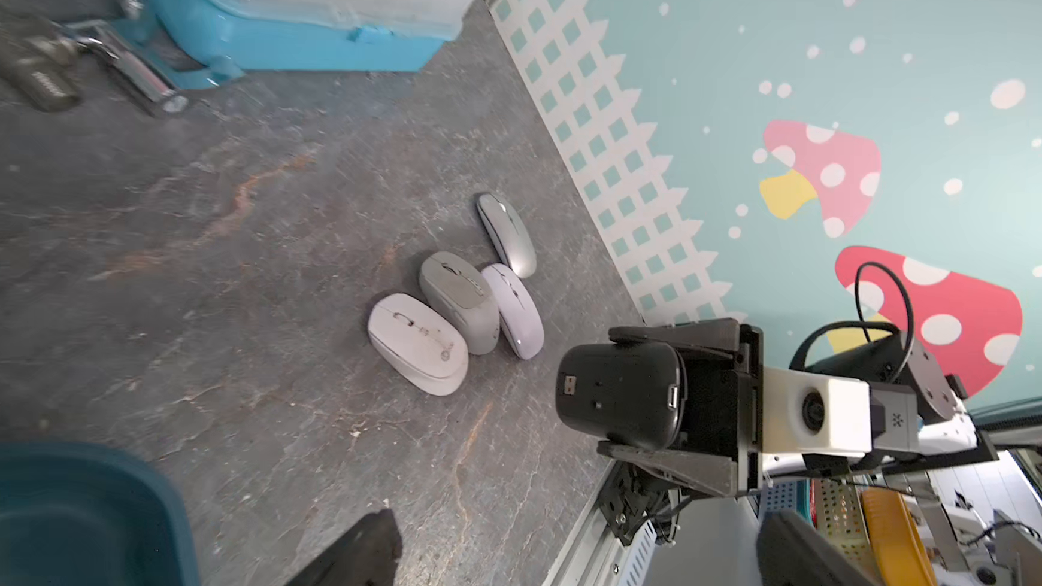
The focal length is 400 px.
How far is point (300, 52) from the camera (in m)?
0.35
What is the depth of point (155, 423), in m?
0.23
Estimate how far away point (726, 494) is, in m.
0.24
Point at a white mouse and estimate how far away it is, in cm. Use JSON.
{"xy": [524, 330], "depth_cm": 46.0}
